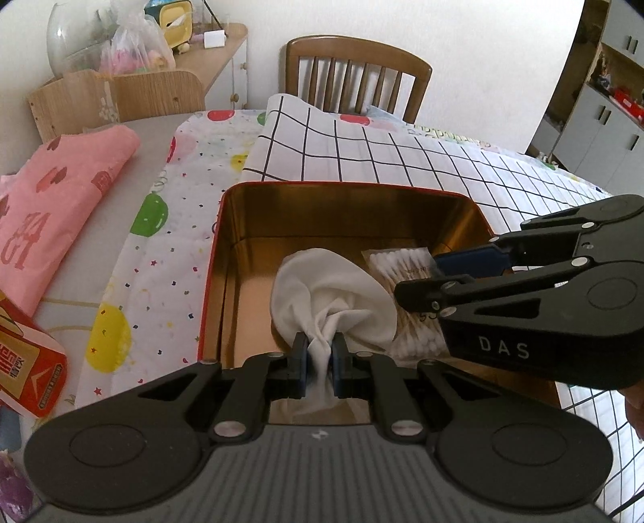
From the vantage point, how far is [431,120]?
3.416ft

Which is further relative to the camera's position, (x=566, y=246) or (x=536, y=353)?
(x=566, y=246)

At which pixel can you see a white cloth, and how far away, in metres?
(330, 293), 0.176 metres

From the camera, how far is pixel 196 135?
310 millimetres

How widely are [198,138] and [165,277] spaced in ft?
0.616

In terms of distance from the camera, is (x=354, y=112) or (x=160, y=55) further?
(x=354, y=112)

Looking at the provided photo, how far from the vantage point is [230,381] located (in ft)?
0.291

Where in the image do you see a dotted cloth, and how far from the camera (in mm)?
[160,250], 223 mm

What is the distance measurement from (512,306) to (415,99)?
0.936 metres

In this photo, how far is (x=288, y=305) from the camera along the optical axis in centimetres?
17.1

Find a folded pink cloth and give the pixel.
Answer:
[60, 188]

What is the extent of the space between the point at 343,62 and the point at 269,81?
0.264 m

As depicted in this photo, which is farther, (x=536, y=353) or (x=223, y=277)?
(x=223, y=277)

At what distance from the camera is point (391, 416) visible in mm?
63

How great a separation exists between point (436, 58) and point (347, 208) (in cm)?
102.0

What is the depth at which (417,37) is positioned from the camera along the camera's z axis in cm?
76.6

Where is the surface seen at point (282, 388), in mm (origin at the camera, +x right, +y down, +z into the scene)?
(-12, 41, 95)

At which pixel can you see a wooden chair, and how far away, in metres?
(357, 54), 0.755 metres

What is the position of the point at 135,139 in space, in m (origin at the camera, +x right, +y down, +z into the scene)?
(-0.212, -0.148, 0.279)

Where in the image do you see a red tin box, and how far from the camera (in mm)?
[219,225], 161 mm

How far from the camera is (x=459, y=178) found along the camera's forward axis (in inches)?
13.09

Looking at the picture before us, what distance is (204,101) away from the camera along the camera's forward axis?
38.5 cm
